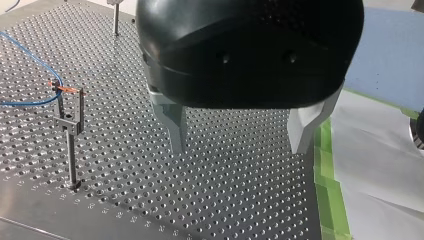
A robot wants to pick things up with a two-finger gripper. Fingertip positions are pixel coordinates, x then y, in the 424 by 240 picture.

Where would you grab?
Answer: [[45, 109], [92, 107]]

